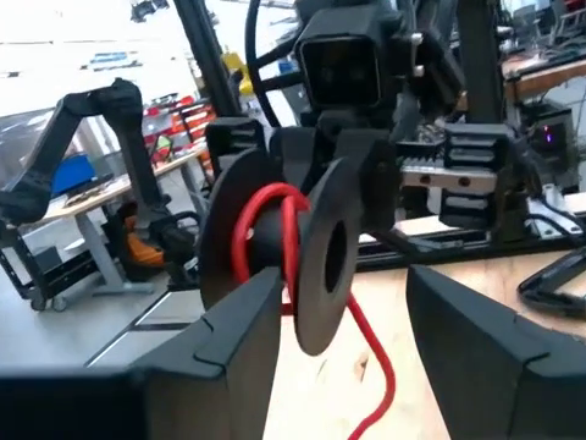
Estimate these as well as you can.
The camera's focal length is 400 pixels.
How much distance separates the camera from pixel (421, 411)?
36.1 cm
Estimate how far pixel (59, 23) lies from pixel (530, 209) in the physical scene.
559.5 cm
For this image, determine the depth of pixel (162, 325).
245.9 cm
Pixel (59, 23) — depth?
465.0 cm
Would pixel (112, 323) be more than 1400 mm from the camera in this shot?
yes
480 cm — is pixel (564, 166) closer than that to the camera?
yes
